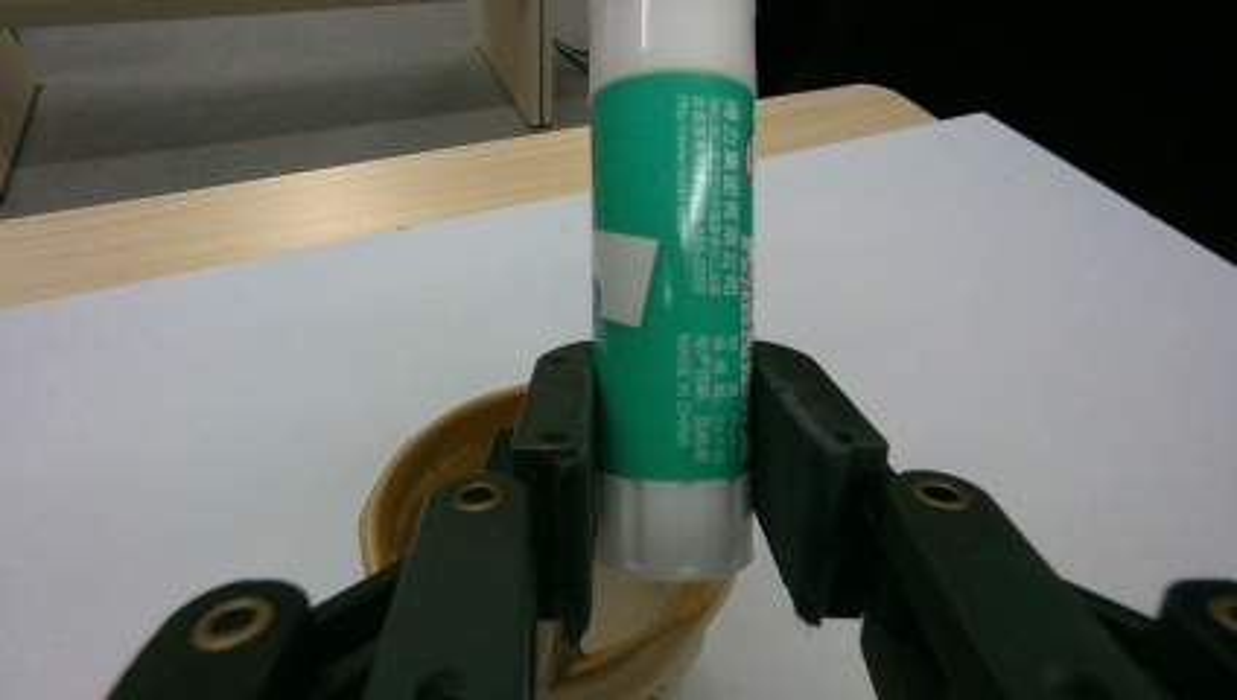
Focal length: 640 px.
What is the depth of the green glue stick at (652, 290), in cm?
8.5
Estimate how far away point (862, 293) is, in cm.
30.1
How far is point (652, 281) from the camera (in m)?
0.08
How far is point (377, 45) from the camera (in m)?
1.94
